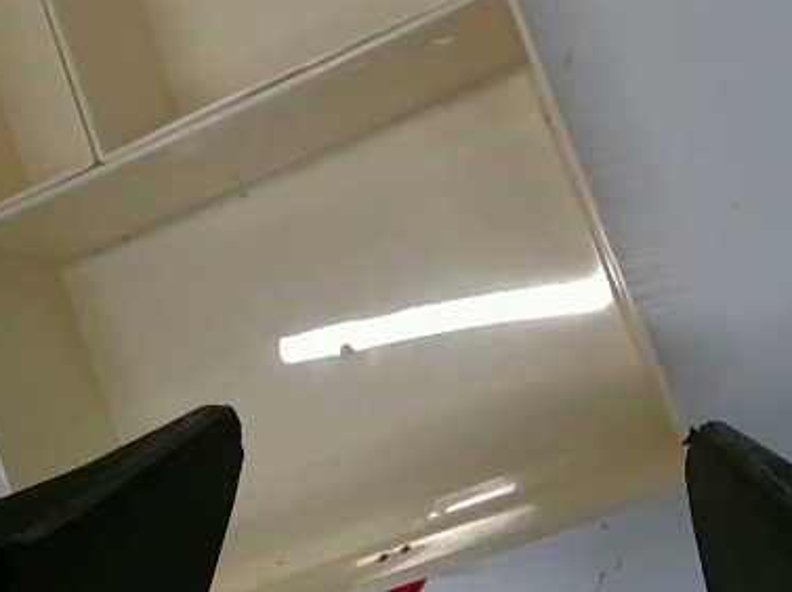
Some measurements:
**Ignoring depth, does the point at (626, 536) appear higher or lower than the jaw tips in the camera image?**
In the camera image, the point at (626, 536) appears lower than the jaw tips.

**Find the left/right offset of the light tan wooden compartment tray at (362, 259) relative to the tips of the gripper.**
Estimate: 4.7 cm to the left.

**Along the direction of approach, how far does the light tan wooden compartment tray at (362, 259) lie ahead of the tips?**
It's 15.4 cm.

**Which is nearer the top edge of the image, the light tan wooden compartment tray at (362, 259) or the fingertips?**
The light tan wooden compartment tray at (362, 259) is nearer the top of the image than the fingertips.

